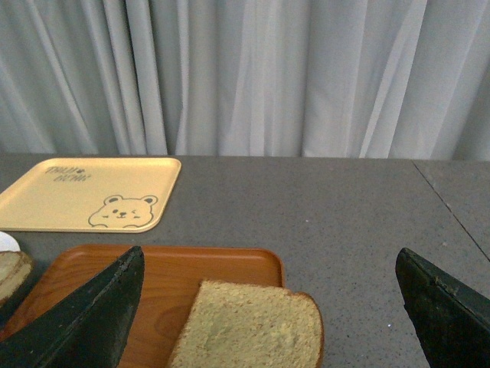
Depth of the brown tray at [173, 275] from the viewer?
Approximately 15.9 in
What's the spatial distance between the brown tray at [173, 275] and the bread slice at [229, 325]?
Approximately 4.6 in
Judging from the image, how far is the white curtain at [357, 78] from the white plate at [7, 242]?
Approximately 24.5 in
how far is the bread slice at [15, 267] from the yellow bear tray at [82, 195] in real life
Approximately 9.3 in
